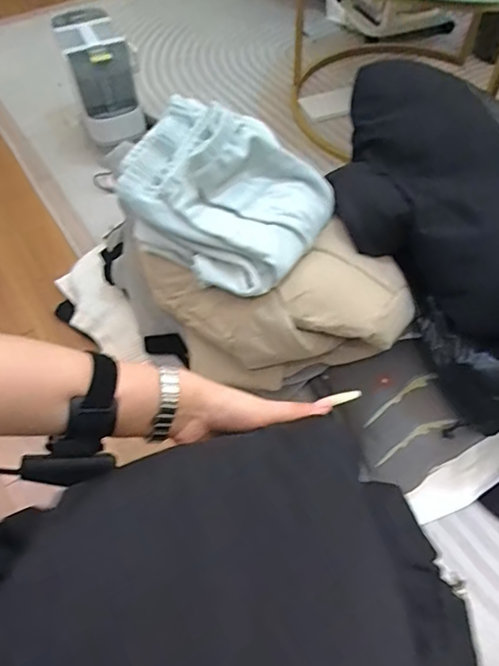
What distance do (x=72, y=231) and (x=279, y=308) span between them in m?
0.751

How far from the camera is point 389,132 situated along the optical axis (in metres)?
0.734

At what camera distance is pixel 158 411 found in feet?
1.285

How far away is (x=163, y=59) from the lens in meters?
1.525

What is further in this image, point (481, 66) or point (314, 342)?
point (481, 66)

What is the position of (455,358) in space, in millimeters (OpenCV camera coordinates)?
(273, 34, 655)

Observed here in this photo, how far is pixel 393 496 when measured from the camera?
51.6 cm

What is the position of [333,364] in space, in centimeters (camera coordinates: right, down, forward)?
(13.0, 4.9, 76.7)

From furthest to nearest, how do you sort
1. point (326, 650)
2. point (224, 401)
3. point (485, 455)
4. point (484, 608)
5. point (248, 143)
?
point (485, 455), point (484, 608), point (248, 143), point (224, 401), point (326, 650)

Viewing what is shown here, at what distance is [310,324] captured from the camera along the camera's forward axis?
63.7cm

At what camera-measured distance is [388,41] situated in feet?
4.979

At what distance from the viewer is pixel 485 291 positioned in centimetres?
64.2

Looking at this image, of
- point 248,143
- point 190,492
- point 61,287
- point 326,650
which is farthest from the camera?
point 61,287

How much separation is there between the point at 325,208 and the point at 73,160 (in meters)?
0.833

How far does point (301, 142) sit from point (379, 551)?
122.8 cm

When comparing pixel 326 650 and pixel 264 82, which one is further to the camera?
pixel 264 82

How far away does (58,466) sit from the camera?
14.78 inches

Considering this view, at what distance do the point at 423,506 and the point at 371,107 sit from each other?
624mm

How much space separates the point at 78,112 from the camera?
1183mm

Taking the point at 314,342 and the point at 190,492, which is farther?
the point at 314,342

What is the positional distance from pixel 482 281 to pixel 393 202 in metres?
0.154

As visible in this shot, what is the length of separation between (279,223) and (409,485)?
445 millimetres

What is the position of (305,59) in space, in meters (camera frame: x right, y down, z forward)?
(0.158, -0.770, 1.396)
